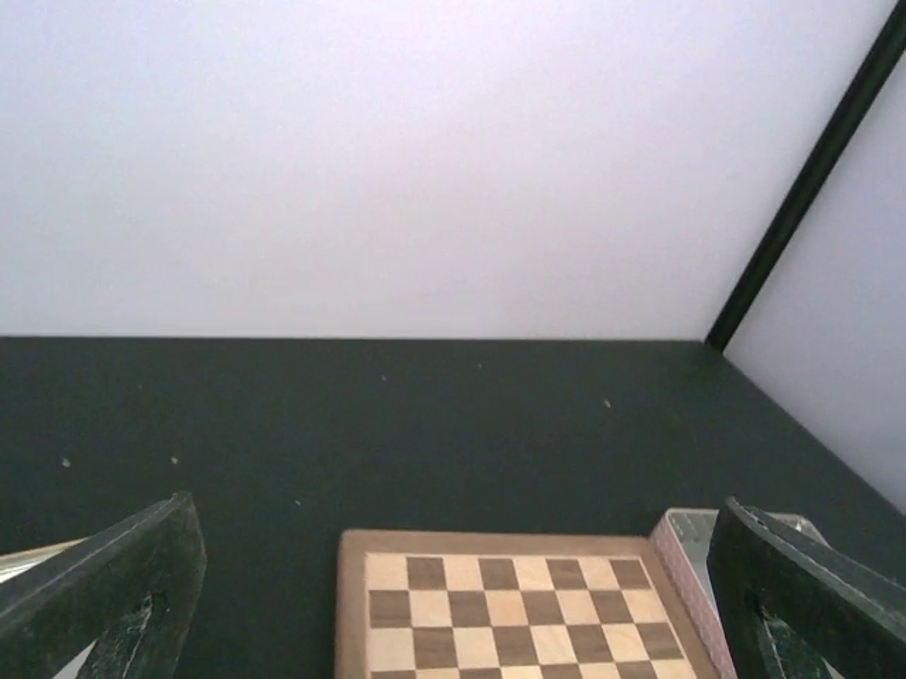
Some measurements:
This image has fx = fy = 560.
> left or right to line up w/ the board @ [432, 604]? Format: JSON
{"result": "left"}
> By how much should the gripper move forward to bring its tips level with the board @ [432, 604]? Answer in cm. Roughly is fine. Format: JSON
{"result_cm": 22}
